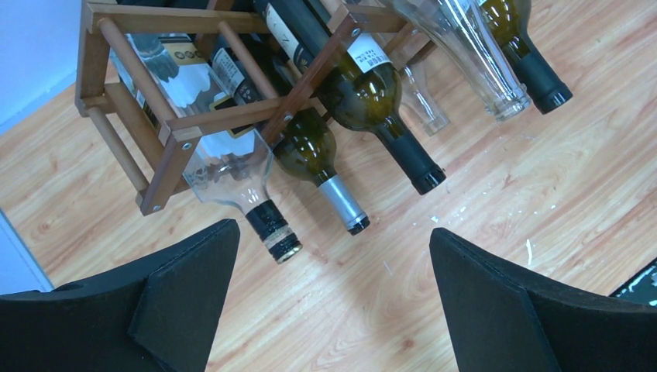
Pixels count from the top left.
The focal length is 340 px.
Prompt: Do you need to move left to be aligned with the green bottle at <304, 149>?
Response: Yes

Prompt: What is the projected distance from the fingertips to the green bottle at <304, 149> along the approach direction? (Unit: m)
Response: Around 0.189 m forward.

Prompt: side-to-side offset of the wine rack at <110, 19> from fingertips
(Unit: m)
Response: Approximately 0.167 m left.

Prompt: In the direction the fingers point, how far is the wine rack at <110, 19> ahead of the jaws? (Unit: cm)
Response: Roughly 16.7 cm.

